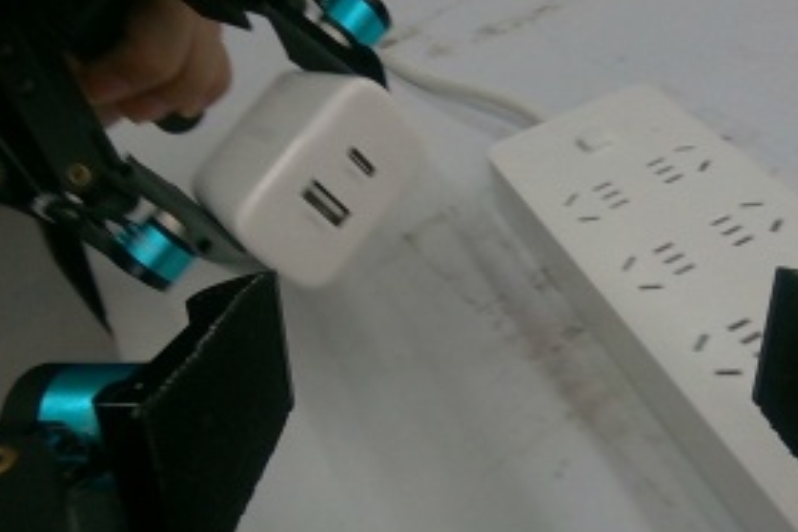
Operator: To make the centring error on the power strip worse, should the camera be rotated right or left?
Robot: left
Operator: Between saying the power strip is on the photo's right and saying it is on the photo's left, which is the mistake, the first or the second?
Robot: the second
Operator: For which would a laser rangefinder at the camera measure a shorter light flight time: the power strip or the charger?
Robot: the charger
